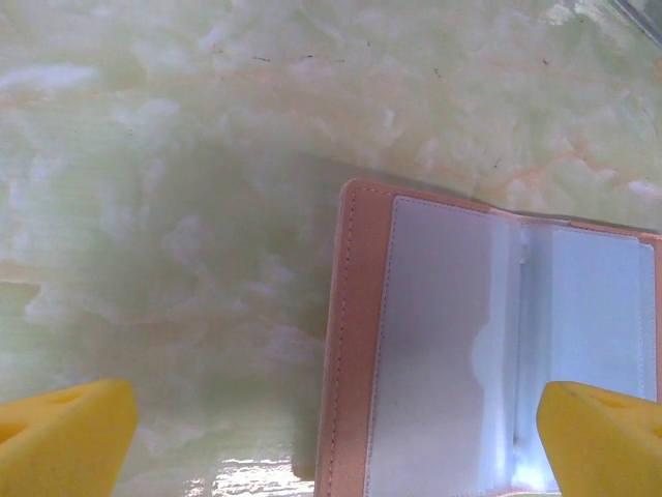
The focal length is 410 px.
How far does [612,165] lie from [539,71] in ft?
0.174

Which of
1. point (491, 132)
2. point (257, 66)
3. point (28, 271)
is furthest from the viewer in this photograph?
point (491, 132)

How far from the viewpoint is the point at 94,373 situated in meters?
0.118

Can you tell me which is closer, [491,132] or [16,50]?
[16,50]

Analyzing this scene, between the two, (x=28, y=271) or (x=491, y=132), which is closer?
(x=28, y=271)

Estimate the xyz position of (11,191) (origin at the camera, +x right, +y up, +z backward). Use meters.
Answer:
(-0.092, 0.016, -0.116)

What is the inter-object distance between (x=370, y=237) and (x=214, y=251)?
50 millimetres

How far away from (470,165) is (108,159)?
12.7 cm

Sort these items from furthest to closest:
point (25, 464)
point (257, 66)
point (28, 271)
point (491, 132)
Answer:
point (491, 132) → point (257, 66) → point (28, 271) → point (25, 464)

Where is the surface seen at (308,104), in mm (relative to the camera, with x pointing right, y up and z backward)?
(-8, 50, -142)

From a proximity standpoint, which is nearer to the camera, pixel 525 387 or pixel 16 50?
pixel 16 50

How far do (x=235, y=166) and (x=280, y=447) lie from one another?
0.093 m

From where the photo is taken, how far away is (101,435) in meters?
0.080

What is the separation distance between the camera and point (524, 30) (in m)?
0.170

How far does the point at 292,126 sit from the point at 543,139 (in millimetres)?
106

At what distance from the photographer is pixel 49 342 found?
0.380 ft

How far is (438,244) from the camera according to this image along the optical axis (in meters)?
0.136

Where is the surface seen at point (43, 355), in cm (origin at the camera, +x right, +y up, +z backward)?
(-8.2, -3.1, -11.5)

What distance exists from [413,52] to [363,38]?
0.80 inches

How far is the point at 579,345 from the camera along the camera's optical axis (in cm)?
15.4

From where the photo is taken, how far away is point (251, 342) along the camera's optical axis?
0.131 metres

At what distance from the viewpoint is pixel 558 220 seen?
0.531 feet

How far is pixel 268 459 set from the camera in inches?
5.12
